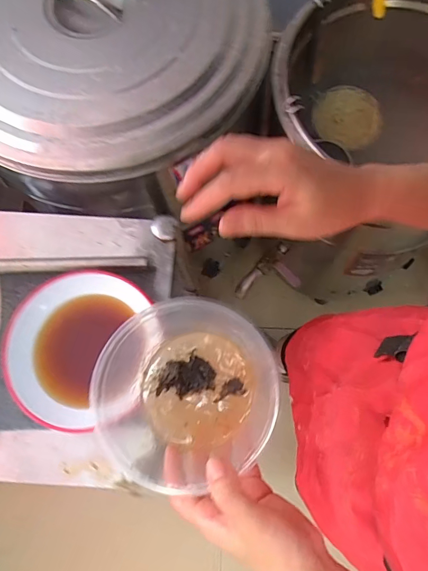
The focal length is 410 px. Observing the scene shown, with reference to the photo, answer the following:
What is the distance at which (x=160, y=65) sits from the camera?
1.948ft

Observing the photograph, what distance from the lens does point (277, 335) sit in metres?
1.36

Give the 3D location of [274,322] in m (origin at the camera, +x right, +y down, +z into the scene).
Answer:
(0.205, 0.121, 1.351)

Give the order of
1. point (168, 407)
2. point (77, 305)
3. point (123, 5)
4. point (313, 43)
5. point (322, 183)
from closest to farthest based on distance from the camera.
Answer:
point (322, 183), point (168, 407), point (77, 305), point (123, 5), point (313, 43)

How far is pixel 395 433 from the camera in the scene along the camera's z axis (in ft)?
1.06

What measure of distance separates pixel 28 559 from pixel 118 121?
4.254 ft

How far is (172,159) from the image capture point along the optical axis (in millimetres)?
596

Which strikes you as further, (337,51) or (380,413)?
(337,51)

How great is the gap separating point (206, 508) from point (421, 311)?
1.169 feet

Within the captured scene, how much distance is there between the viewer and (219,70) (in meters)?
0.60

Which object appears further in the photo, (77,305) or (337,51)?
(337,51)

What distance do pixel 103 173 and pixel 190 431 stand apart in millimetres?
386

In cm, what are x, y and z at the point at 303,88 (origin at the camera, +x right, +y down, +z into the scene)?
(19.3, -41.7, 86.0)

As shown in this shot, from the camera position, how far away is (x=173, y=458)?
0.36m

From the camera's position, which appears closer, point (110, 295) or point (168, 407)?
point (168, 407)

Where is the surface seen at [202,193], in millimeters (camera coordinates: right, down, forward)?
(-7, -67, 300)

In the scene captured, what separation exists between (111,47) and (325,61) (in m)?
0.44

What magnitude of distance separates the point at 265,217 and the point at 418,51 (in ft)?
2.43

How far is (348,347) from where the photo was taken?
58.4 centimetres

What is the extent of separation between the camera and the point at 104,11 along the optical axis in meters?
0.61

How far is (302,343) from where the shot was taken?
0.73 m

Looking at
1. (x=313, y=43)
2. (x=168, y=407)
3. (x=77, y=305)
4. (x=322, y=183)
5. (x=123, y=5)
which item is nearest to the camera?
(x=322, y=183)

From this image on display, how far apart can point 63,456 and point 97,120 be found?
45.8 centimetres
